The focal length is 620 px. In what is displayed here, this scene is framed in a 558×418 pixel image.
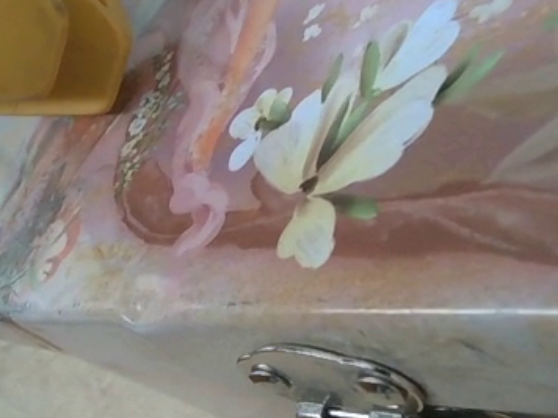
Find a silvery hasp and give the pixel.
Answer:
(362, 387)

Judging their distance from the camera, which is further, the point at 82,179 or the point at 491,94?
the point at 82,179

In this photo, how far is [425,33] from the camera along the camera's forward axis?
6.6 centimetres

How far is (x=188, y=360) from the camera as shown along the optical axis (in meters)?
0.091

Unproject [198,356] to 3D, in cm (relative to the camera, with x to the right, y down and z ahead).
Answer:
(-1.1, 2.1, 8.5)

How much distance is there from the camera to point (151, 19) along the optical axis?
14.1cm

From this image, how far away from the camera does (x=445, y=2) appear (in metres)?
0.067

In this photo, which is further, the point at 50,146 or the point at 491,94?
the point at 50,146

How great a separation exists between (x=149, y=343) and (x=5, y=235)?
0.198 feet

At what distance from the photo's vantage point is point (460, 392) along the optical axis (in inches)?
2.51

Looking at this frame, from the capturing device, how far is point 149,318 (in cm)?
7.7

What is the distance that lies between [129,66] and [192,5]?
0.020 m

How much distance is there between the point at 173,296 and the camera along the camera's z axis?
0.244ft

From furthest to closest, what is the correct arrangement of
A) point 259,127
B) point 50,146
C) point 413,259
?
point 50,146
point 259,127
point 413,259

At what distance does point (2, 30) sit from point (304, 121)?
5.0 cm

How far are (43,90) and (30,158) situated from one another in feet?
0.176

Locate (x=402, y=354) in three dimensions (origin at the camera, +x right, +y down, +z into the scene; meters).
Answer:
(0.012, 0.014, 0.058)

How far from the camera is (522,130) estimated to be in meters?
0.051
